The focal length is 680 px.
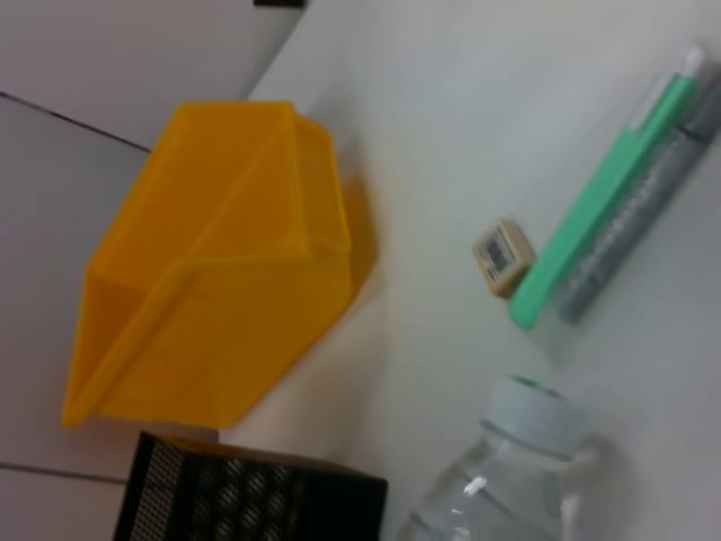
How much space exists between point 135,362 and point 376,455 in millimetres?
162

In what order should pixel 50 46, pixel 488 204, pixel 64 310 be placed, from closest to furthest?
pixel 488 204
pixel 64 310
pixel 50 46

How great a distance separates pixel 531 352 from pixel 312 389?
182mm

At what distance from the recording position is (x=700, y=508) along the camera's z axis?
0.216m

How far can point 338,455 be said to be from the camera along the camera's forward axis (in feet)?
1.286

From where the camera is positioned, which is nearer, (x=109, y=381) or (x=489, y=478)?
(x=489, y=478)

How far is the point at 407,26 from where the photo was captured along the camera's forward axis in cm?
47.2

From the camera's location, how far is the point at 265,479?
311 mm

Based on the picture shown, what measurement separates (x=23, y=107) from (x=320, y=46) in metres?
0.331

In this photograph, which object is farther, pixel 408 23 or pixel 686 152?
pixel 408 23

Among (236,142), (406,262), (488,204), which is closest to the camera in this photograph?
(488,204)

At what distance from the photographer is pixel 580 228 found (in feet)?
0.897

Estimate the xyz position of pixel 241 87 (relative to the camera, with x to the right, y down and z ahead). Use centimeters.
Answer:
(-11.8, -19.9, 73.7)

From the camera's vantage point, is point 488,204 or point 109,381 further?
point 109,381

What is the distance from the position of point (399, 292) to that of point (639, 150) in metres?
0.160

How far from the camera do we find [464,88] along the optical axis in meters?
0.391

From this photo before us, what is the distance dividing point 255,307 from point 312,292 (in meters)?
0.035

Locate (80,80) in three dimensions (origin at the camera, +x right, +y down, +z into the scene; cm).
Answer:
(-27.6, -19.6, 70.3)

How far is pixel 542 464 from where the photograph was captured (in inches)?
10.03

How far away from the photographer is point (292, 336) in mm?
435

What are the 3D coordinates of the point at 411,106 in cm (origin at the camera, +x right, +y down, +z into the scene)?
(3.8, -10.6, 43.5)

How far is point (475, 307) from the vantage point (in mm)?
329

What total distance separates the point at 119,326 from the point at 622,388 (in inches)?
15.11
